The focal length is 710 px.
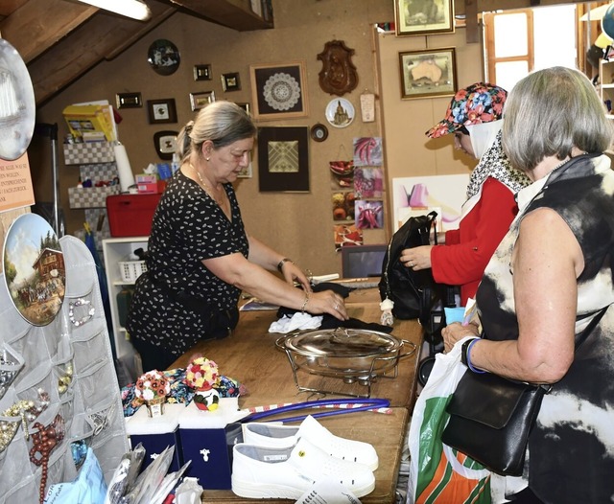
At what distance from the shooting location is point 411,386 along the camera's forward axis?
2021 mm

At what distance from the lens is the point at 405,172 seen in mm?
4973

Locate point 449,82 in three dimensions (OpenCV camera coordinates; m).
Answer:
(0.98, -1.17, 4.88)

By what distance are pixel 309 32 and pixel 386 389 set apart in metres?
3.83

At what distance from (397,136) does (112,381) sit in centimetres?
381

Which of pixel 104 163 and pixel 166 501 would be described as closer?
pixel 166 501

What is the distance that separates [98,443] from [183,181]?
1.27 metres

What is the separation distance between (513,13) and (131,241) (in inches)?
178

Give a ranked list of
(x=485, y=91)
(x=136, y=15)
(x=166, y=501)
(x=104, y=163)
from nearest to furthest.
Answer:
(x=166, y=501), (x=485, y=91), (x=136, y=15), (x=104, y=163)

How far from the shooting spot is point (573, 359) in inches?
57.5

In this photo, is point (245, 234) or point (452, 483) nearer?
point (452, 483)

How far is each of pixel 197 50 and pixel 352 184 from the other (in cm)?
160

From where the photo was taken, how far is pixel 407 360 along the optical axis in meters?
2.24

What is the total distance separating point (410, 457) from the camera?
2084 millimetres

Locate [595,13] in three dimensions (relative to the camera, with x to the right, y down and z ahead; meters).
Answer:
(2.32, -1.92, 5.68)

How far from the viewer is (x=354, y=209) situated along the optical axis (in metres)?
5.37

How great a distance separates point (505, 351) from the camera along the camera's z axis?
4.93 feet

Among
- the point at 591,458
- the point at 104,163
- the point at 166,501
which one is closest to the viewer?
the point at 166,501

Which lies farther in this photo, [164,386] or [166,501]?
[164,386]

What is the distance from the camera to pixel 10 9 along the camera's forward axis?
12.4ft

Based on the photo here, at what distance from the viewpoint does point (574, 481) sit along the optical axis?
1.53 meters

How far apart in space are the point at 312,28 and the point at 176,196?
3126 millimetres

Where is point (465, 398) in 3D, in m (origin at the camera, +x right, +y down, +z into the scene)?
(0.38, 0.35, 1.68)
